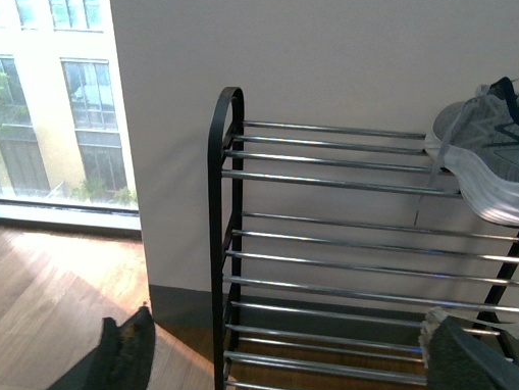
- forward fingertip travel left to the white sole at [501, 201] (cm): 22.9
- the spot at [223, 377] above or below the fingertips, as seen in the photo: below
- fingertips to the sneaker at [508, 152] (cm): 32.8
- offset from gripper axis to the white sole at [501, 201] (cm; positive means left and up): -20.3, -7.5
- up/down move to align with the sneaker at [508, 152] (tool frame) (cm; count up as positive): -3.9
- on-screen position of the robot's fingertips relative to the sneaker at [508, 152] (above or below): below
